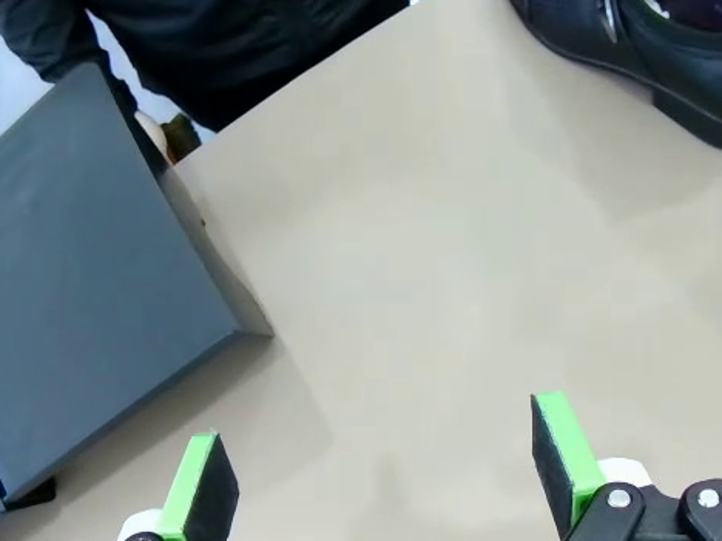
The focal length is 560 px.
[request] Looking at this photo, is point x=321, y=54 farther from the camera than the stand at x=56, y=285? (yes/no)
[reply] yes
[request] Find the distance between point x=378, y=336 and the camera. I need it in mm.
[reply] 342
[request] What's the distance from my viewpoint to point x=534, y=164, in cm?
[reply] 36.0
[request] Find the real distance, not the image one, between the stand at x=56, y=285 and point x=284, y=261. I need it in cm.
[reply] 15.7
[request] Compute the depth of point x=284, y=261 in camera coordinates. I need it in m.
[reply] 0.383
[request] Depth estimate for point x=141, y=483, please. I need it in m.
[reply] 0.345
